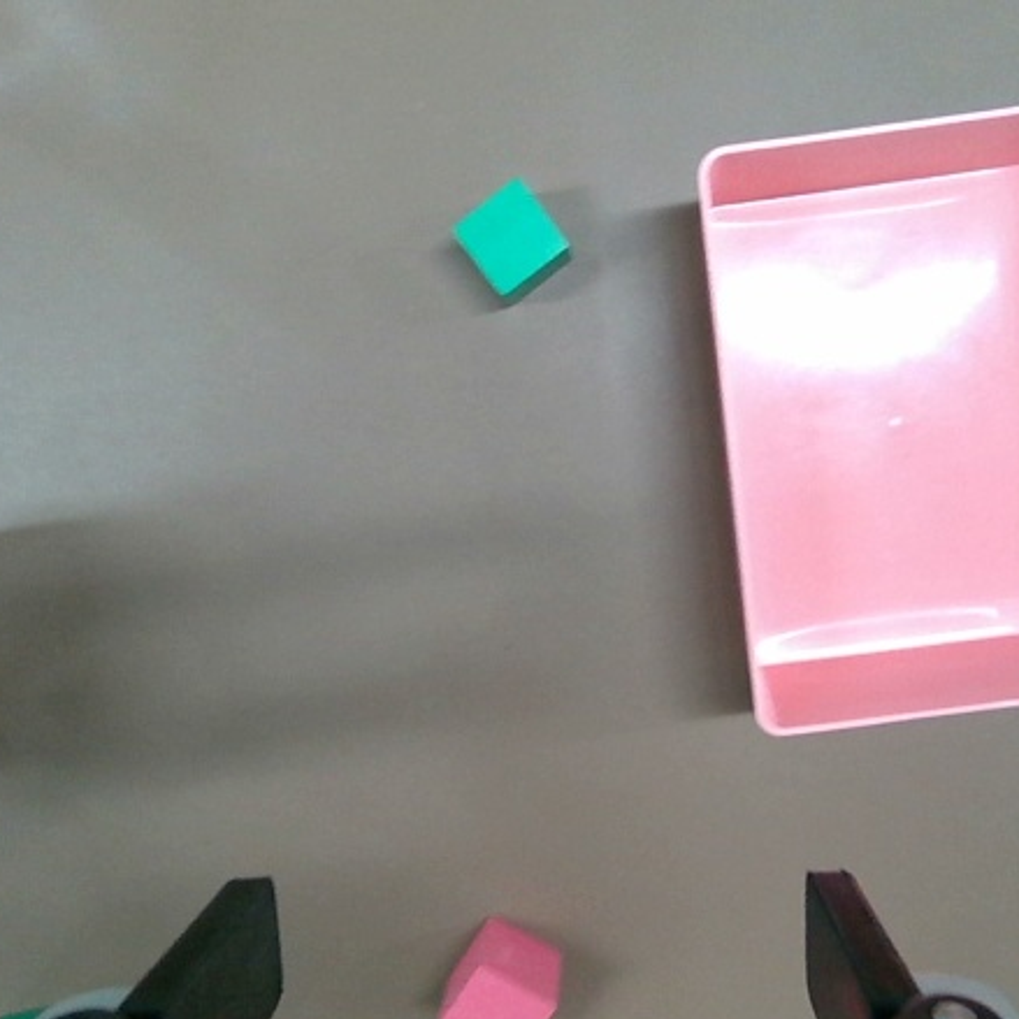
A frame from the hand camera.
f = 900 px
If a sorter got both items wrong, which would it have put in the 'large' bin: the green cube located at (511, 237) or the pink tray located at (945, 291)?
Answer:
the green cube
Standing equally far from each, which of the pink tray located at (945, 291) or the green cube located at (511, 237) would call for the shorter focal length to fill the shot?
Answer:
the pink tray
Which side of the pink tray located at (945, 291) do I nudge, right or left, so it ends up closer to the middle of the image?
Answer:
right
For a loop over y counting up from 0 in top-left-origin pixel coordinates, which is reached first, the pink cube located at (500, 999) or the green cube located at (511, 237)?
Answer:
the green cube
